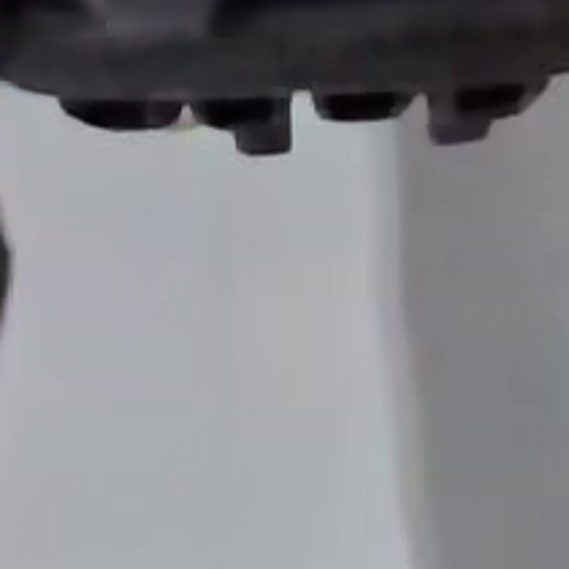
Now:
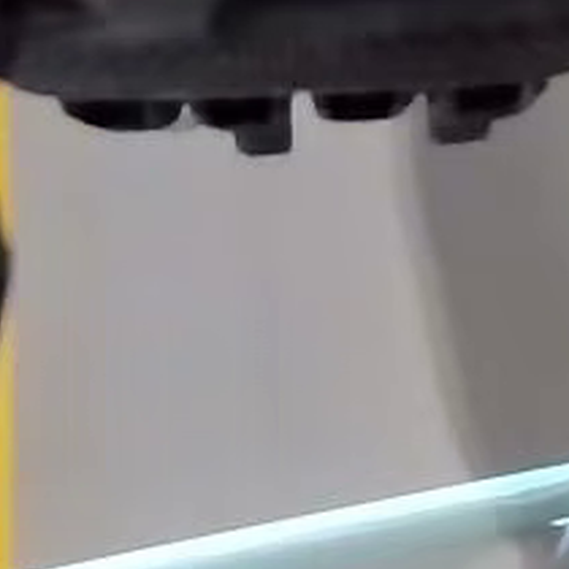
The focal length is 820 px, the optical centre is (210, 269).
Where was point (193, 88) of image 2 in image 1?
on the gripper
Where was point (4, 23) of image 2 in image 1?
on the gripper
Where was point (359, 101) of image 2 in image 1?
on the gripper
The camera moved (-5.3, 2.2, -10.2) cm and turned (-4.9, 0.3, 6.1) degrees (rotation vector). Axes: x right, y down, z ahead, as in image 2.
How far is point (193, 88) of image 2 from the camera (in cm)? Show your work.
Match in image 1: it moves with the camera, so can't triangulate
Depth ≈ 7.7 cm
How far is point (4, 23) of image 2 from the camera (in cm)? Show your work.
Match in image 1: it moves with the camera, so can't triangulate
Depth ≈ 6.3 cm
